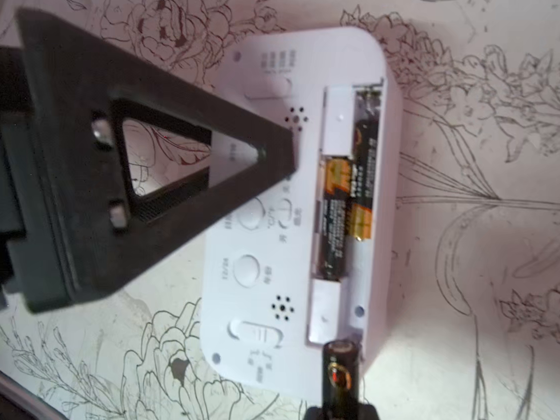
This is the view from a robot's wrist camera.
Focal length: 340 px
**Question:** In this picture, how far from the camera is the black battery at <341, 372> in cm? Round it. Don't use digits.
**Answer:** Nine centimetres.

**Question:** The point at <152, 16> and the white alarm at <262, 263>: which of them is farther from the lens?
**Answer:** The point at <152, 16>.

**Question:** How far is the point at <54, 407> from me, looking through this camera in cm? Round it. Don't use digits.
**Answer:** Twenty-seven centimetres.

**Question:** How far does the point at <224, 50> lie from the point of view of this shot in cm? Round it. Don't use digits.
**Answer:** Twenty-one centimetres.

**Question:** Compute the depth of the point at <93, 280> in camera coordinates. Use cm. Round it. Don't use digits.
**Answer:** Ten centimetres.

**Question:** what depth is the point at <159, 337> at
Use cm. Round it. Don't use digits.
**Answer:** Twenty-three centimetres.

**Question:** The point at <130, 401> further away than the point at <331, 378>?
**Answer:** Yes.

